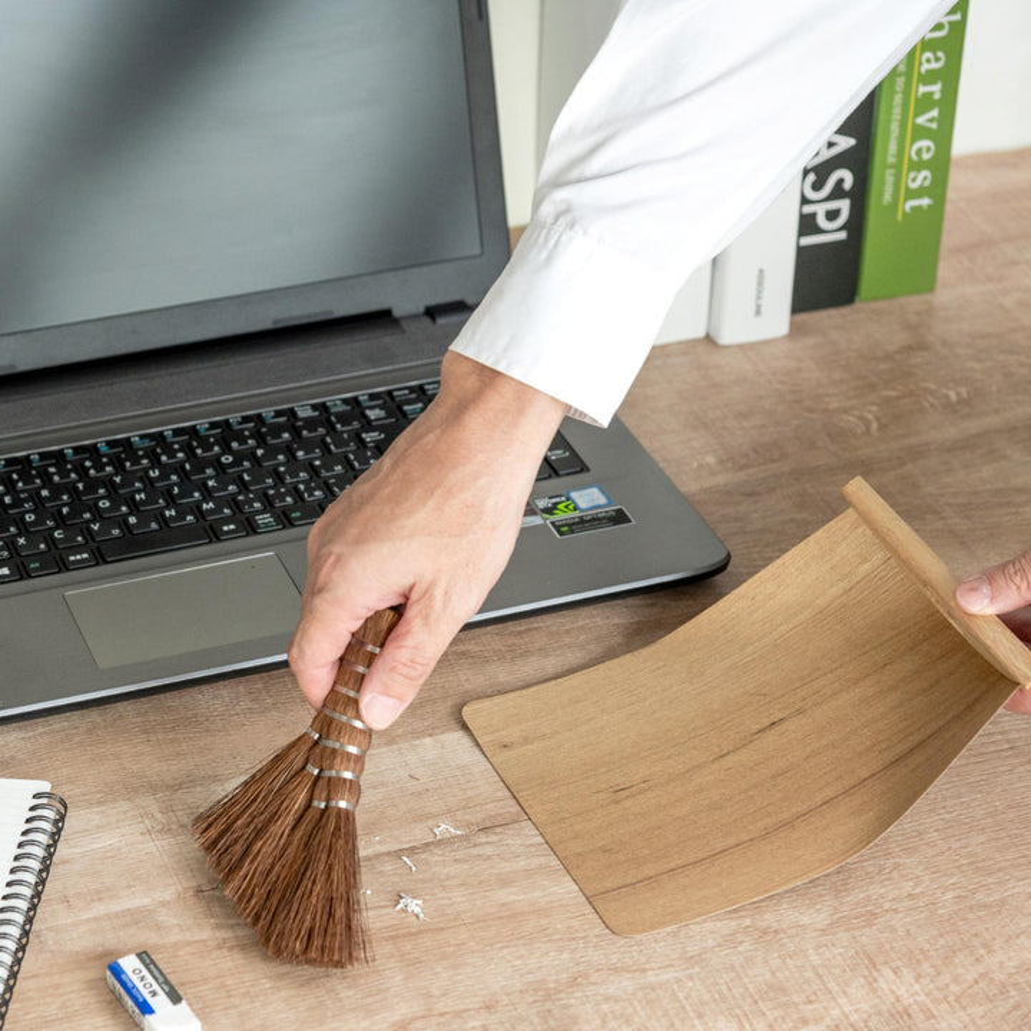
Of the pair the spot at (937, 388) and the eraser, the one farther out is the spot at (937, 388).
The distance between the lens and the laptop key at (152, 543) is 104.3 centimeters.
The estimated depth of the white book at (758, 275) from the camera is 129.0 centimeters.
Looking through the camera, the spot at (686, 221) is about 85.7 centimeters away.
